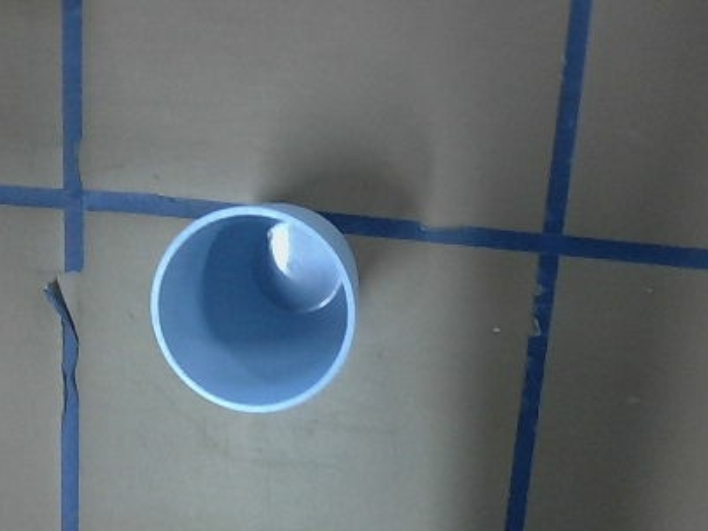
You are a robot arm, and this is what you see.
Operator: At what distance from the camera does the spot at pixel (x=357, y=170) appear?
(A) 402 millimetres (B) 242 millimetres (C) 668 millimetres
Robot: (A)
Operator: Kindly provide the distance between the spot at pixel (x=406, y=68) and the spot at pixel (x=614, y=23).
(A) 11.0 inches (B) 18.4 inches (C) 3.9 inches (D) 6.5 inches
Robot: (C)
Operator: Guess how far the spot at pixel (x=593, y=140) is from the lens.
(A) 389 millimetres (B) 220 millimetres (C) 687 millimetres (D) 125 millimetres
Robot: (A)
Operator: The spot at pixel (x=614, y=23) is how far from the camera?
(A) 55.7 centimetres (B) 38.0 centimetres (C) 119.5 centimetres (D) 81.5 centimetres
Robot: (B)
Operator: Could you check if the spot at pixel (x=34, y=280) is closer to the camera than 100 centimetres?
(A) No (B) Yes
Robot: (B)
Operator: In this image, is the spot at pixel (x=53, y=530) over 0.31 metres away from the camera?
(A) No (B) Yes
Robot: (B)
